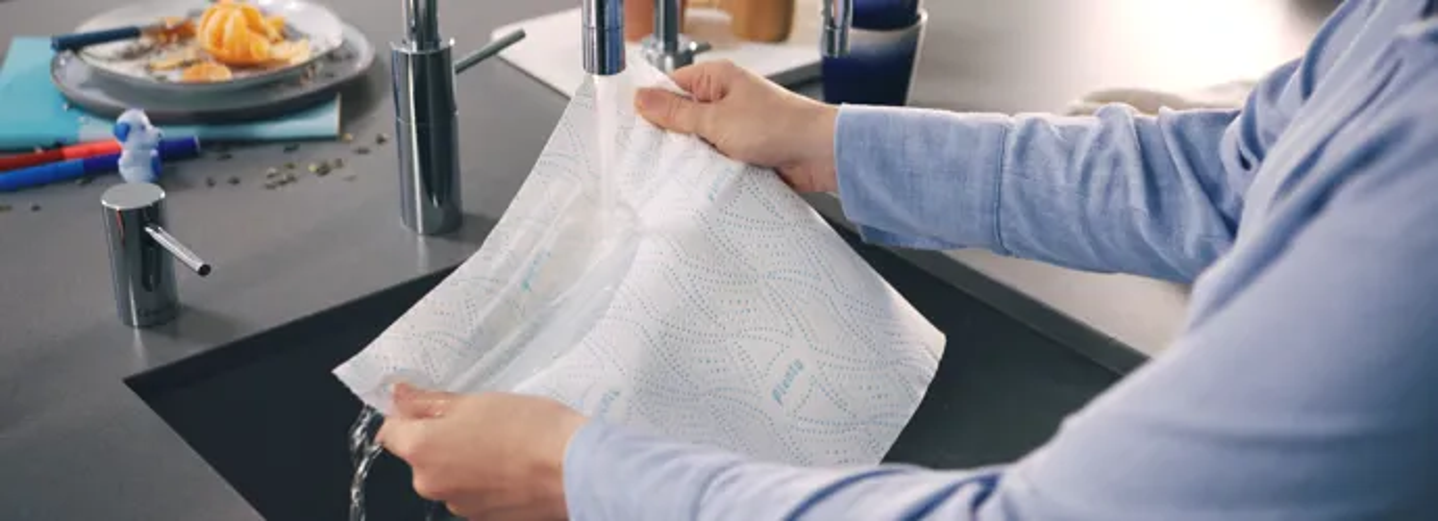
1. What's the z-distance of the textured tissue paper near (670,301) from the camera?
Roughly 127 cm
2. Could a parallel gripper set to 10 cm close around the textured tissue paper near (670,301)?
No
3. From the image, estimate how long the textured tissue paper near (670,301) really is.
Roughly 28 cm
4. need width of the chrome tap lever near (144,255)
Roughly 4 cm
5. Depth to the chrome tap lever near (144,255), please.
Roughly 130 cm
